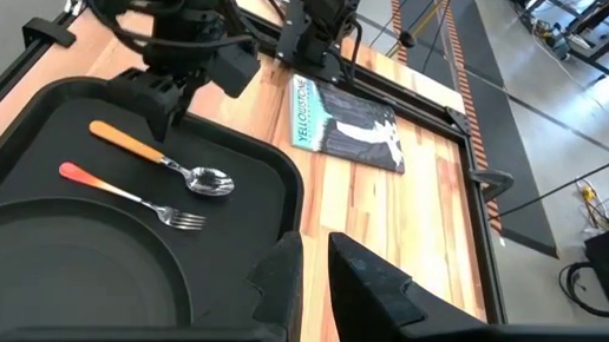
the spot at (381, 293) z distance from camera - 3 inches
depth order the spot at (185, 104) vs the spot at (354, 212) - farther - The spot at (354, 212)
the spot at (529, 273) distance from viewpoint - 81 inches
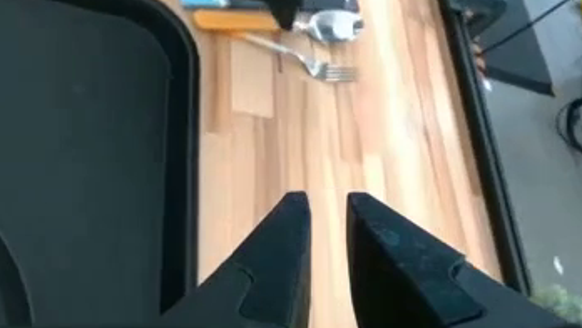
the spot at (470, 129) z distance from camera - 25 inches
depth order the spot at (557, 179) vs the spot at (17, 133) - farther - The spot at (557, 179)
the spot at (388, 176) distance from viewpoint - 21 inches
